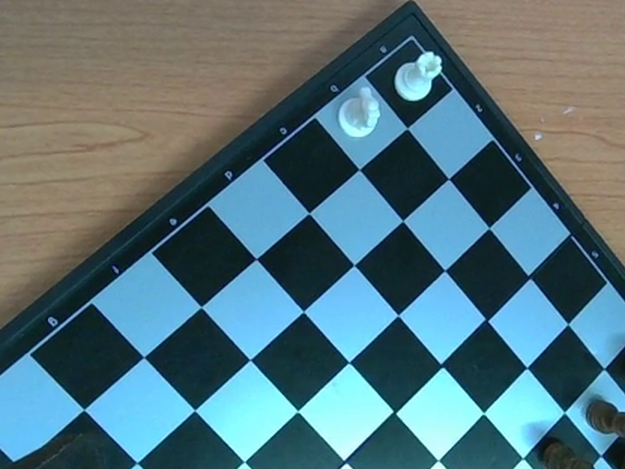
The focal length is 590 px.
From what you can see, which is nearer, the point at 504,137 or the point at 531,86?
the point at 504,137

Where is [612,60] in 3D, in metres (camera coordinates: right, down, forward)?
(0.169, -0.098, 0.318)

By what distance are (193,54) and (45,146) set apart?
0.078m

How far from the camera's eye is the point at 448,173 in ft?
0.924

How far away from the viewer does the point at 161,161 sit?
0.918ft

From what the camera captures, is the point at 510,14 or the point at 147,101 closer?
the point at 147,101

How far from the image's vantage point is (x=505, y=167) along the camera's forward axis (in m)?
0.287

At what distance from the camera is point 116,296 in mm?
256

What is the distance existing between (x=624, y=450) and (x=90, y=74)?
1.045ft

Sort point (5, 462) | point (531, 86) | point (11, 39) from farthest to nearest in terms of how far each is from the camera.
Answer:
1. point (531, 86)
2. point (11, 39)
3. point (5, 462)

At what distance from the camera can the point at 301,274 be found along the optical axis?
0.877ft

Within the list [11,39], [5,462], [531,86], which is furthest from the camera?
[531,86]

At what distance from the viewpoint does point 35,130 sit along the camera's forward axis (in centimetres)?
27.3

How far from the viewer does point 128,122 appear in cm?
27.9

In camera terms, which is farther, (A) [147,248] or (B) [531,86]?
(B) [531,86]

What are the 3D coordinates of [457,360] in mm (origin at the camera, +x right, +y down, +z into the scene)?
(70, 60, 275)

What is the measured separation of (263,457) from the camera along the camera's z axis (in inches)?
10.18

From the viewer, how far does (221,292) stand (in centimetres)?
26.2

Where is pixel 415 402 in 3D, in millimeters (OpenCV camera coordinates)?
(48, 79, 270)

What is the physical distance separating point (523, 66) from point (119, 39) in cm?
20.3

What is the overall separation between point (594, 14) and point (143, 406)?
0.309 meters

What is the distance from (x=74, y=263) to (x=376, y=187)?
0.458 ft

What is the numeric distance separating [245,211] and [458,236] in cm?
10.2
